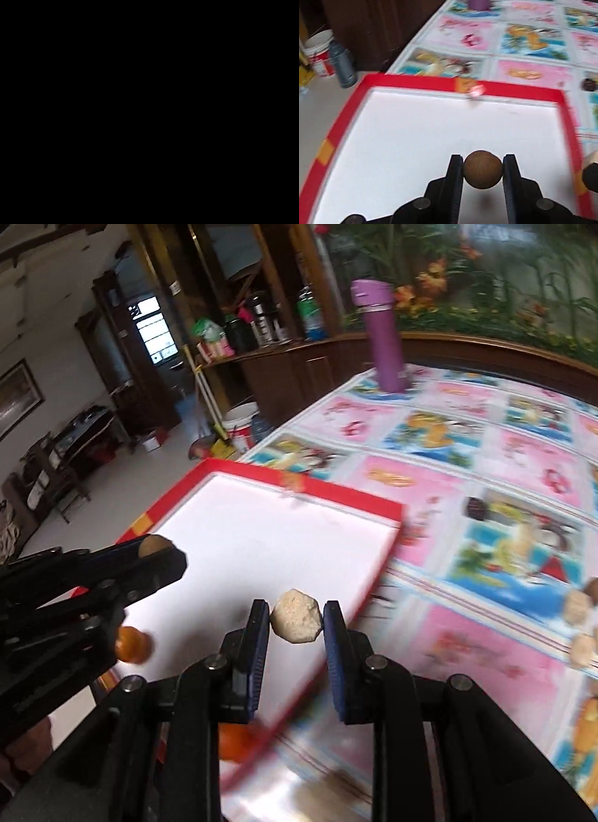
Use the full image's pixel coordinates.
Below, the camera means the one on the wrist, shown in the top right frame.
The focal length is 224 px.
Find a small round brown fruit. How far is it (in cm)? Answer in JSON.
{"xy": [482, 169], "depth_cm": 10.8}
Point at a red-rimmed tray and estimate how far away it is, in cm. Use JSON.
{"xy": [569, 117], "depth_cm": 23.9}
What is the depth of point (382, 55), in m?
1.471
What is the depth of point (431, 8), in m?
1.338
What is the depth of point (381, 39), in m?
1.394
